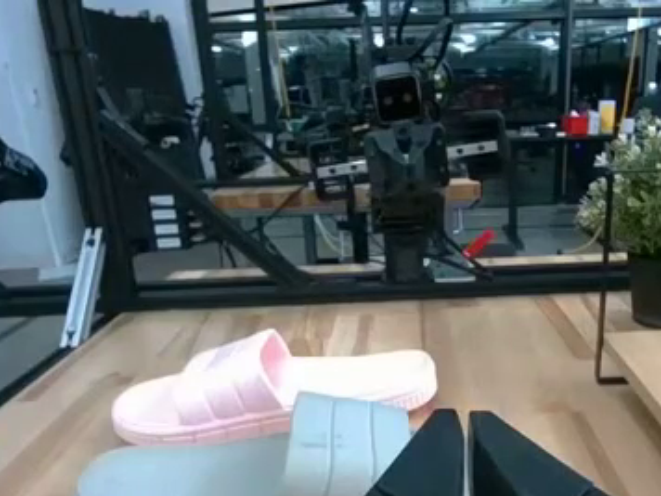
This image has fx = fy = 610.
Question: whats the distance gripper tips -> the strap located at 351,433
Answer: 25.8 centimetres.

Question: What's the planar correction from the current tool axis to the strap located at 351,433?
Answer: Left: 5.2 centimetres, down: 12.7 centimetres.

